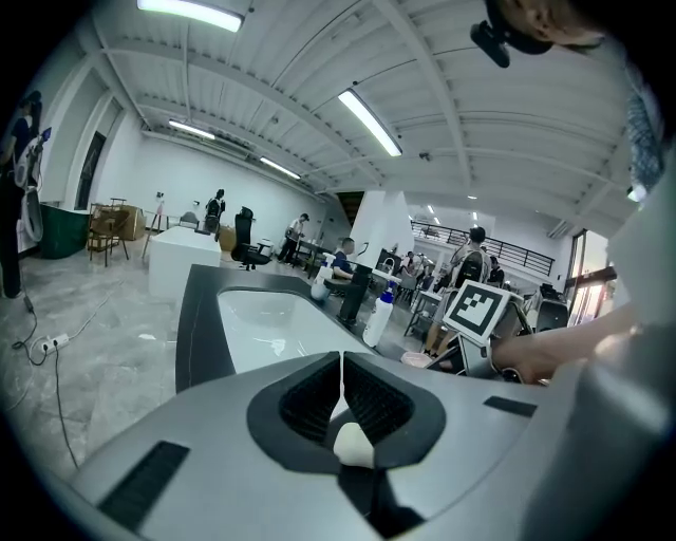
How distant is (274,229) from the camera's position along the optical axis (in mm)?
4525

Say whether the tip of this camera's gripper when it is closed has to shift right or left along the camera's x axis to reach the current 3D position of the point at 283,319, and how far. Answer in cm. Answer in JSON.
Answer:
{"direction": "left", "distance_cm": 21.3}

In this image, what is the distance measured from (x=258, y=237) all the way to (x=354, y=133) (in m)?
3.67

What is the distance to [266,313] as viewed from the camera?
499 mm

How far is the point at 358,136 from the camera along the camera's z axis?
2.22 m

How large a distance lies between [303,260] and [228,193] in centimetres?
283.1

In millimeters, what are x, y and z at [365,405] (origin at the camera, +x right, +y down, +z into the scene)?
(14, 76, 78)

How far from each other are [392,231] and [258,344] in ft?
11.66

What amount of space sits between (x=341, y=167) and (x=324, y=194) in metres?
1.33

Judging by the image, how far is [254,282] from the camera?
53.1 cm

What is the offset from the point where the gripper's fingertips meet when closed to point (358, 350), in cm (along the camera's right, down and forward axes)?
(3.5, 13.9, 27.6)

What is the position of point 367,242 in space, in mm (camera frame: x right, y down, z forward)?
(573, -733, 3539)

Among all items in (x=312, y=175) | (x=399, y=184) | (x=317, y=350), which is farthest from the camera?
(x=312, y=175)

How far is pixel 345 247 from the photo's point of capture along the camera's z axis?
258.2 centimetres

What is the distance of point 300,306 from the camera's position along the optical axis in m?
0.56

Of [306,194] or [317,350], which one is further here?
[306,194]

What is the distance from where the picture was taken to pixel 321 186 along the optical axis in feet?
14.73

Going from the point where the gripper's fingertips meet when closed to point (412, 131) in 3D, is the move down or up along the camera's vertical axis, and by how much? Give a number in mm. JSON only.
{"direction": "up", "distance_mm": 2058}

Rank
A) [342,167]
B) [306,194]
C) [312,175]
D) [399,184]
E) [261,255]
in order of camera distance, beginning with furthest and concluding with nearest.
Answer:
1. [306,194]
2. [312,175]
3. [342,167]
4. [399,184]
5. [261,255]

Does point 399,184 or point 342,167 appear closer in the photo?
point 399,184

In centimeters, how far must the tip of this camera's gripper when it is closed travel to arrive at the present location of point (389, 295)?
29.5

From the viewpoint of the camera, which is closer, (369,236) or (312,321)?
(312,321)

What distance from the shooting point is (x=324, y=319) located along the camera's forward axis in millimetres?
489

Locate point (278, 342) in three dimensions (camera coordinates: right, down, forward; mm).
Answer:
(-196, 211, 457)

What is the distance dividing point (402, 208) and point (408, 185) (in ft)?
2.13

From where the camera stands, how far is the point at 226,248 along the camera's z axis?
3.41 m

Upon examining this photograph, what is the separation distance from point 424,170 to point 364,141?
3.901 feet
